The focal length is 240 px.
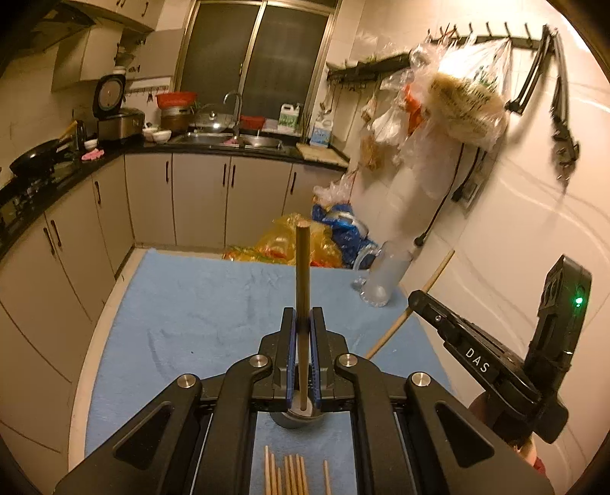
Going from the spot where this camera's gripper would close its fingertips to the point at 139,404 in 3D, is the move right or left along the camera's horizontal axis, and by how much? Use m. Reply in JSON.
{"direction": "left", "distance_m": 0.252}

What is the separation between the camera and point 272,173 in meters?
1.317

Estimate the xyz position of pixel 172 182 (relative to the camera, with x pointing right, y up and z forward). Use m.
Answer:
(-0.795, 0.431, 1.228)

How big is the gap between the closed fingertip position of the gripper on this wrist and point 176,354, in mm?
330

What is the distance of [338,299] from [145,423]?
0.523 metres

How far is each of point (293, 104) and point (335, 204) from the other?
3.421 ft

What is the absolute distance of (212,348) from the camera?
0.368m

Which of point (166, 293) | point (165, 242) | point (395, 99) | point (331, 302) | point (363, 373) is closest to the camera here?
point (363, 373)

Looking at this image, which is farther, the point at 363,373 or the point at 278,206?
the point at 278,206

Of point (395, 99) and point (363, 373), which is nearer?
point (363, 373)

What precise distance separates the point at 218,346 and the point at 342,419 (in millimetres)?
250

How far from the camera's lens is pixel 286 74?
1.436m

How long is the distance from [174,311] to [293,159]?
3.684 feet

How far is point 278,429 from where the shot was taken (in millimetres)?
281

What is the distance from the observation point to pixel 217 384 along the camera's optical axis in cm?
6.8

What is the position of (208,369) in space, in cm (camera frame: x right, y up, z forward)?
(-15.7, -19.3, 33.5)

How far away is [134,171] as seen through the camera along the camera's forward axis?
111.4 centimetres

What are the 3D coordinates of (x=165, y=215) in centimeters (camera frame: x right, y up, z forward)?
(-91.0, 25.1, 135.3)

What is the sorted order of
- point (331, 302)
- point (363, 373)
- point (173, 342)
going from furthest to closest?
1. point (331, 302)
2. point (173, 342)
3. point (363, 373)

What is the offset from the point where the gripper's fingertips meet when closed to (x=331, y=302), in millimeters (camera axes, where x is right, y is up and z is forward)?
(68, -78, 404)

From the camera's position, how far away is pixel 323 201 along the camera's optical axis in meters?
1.226

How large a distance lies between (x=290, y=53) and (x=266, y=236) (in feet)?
5.114

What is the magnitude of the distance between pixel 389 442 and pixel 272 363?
50 mm

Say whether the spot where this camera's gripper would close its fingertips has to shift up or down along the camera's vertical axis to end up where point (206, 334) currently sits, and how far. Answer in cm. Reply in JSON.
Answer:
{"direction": "down", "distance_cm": 11.4}

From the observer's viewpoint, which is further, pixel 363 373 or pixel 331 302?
pixel 331 302

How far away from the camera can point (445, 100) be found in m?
0.378

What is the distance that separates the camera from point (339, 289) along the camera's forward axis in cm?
57.3
